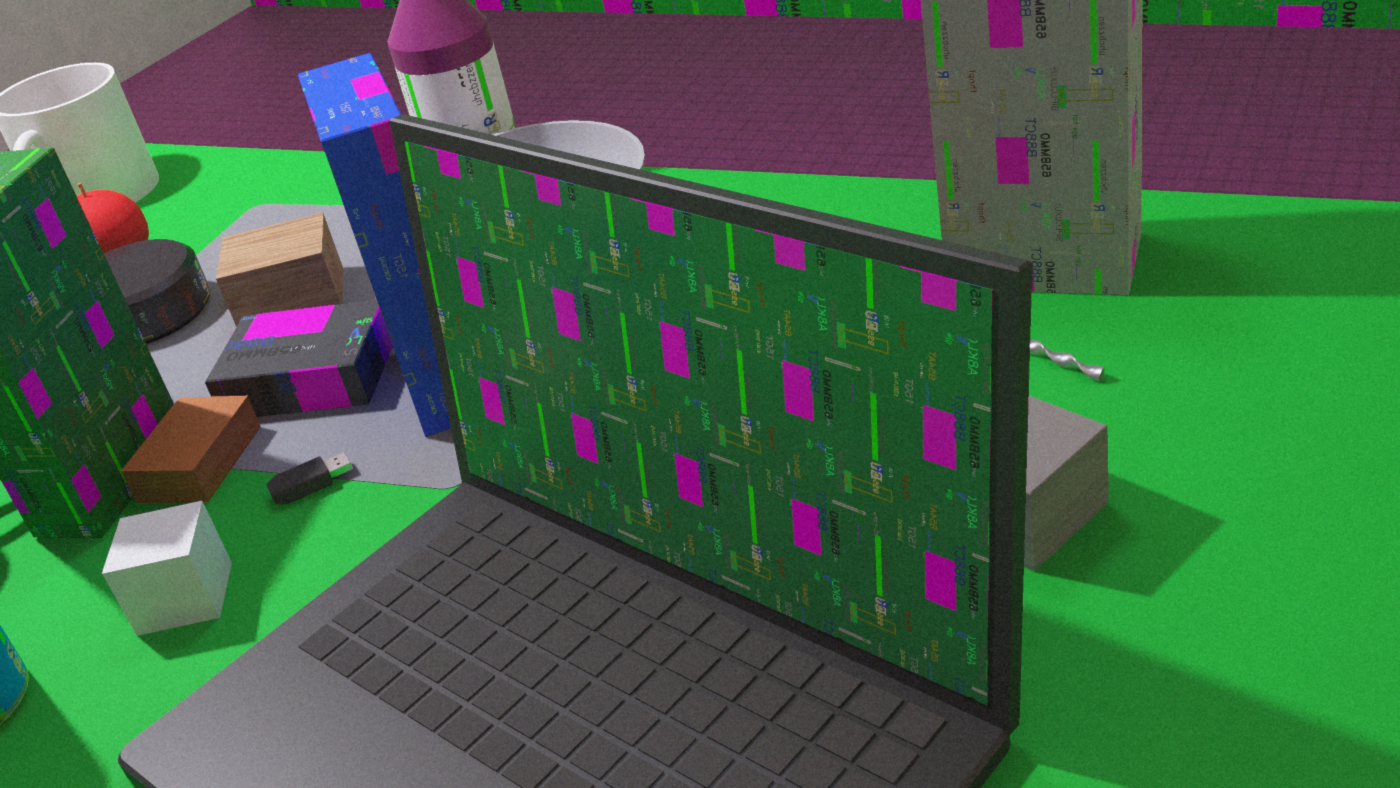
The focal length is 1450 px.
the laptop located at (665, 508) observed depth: 61.3 cm
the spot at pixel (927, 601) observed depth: 53.0 cm
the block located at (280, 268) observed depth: 88.3 cm
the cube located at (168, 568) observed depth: 66.2 cm
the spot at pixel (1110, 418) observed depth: 68.9 cm
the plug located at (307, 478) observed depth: 74.4 cm
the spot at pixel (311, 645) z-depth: 63.5 cm
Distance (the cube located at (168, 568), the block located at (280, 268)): 27.1 cm
